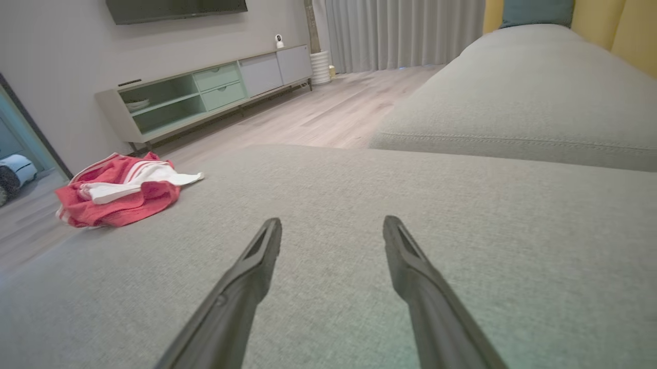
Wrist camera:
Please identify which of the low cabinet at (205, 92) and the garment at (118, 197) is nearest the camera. The garment.
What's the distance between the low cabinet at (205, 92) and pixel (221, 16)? 861 millimeters.
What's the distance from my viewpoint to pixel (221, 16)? 2223 millimeters.
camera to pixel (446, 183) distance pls 237 millimeters.
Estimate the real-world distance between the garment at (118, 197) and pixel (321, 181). 262 millimeters.
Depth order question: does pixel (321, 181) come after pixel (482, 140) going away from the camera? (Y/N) N.
